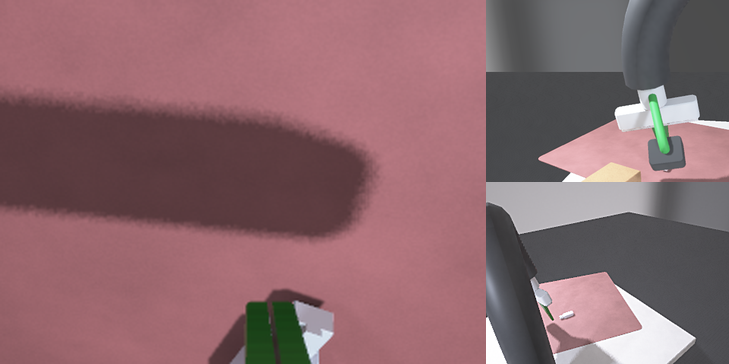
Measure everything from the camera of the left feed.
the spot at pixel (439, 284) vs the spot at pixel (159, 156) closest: the spot at pixel (159, 156)
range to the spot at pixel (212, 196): 17 centimetres
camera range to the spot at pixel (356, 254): 18 centimetres
